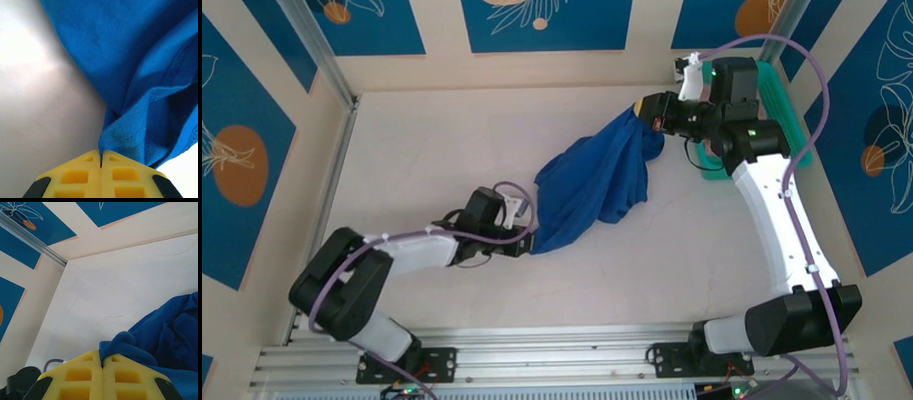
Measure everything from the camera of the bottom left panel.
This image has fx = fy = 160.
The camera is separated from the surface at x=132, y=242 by 61 cm.
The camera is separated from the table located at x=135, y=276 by 56 cm.
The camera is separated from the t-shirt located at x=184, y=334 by 33 cm.
